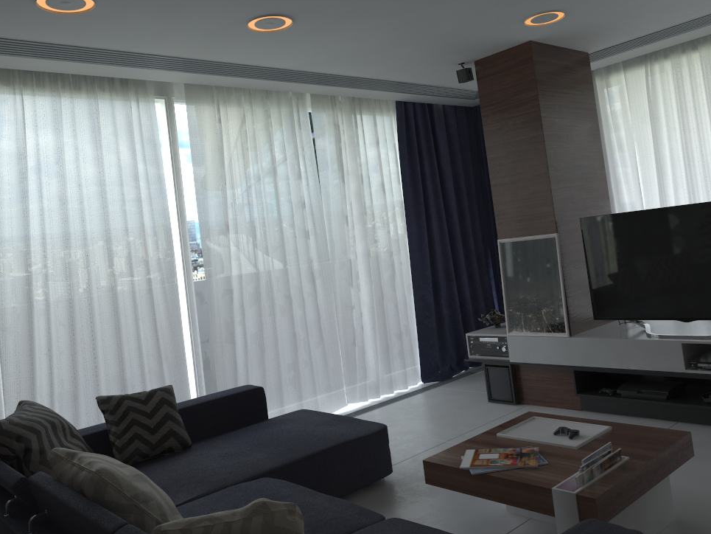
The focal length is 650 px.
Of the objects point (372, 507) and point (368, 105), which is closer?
point (372, 507)

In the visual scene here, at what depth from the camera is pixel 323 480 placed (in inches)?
131

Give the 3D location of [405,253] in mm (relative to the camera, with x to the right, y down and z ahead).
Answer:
(450, -124, 5852)

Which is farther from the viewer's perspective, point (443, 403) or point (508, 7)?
point (443, 403)

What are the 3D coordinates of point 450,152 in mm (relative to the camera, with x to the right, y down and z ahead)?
(940, -1131, 6352)

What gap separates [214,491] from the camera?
2.94m

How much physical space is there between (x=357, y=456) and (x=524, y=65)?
2832mm

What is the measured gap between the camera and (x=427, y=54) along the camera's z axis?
4.43 m

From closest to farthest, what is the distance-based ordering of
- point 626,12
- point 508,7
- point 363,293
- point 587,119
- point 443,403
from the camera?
point 508,7 < point 626,12 < point 587,119 < point 443,403 < point 363,293

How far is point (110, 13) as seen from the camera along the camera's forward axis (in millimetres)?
3094

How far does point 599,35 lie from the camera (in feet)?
14.7

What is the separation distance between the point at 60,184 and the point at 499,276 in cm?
419

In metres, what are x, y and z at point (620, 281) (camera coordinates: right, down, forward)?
(1.75, 0.09, 4.29)

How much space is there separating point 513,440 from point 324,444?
97cm

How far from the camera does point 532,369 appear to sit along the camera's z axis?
4718 mm

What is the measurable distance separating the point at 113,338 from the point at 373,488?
1.87 meters

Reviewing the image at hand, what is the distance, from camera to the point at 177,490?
2.97 meters

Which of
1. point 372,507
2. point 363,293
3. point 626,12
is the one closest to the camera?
point 372,507

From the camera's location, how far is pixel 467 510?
3.13 m

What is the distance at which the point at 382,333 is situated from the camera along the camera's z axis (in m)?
5.61

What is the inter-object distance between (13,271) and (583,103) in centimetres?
404

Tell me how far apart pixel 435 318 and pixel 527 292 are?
147 centimetres

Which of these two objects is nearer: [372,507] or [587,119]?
[372,507]
